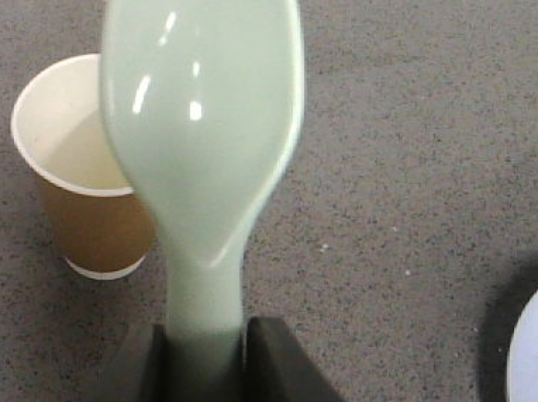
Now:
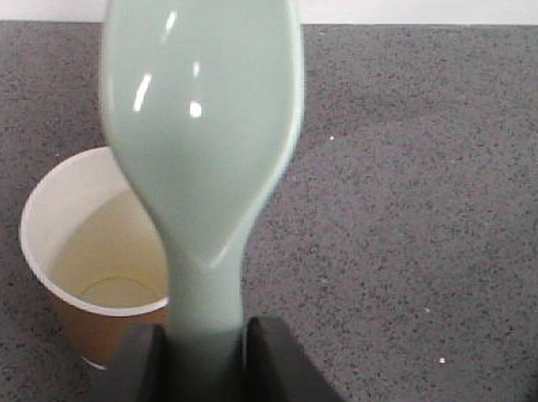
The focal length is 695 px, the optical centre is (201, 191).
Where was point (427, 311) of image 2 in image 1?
[395, 229]
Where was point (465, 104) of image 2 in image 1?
[436, 47]
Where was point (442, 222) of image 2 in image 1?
[411, 152]
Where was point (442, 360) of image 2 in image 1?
[408, 272]
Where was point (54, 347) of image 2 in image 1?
[45, 258]
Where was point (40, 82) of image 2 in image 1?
[31, 23]
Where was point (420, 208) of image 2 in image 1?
[391, 139]
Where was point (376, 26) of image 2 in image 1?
out of view
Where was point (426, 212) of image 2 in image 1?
[396, 143]
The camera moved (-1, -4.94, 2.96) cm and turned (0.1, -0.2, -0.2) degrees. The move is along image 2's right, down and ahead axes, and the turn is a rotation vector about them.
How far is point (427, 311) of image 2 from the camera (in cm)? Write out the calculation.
Same point in image 1: (395, 229)
Lens distortion: small
With the camera's turn undone = (395, 229) rotated by (-0.1, 0.2, 0.2) degrees = (398, 231)
Shift in y = 231 - 311 = -80 px
Pixels from centre = 231 - 191 = 40 px
Depth = (focal length * move down - pixels from centre * move ahead) / shift = (695 * (-4.94) - 40 * 2.96) / (-80) = (-3433.3 - 118.4) / (-80) = -3551.7 / (-80) = 44.4 cm
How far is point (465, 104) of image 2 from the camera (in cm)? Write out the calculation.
Same point in image 1: (436, 47)
Lens distortion: small
With the camera's turn undone = (436, 47) rotated by (-0.1, 0.2, 0.2) degrees = (439, 49)
Shift in y = 49 - 104 = -55 px
Pixels from centre = 49 - 191 = -142 px
Depth = (focal length * move down - pixels from centre * move ahead) / shift = (695 * (-4.94) - (-142) * 2.96) / (-55) = (-3433.3 - (-420.32)) / (-55) = -3012.98 / (-55) = 54.8 cm
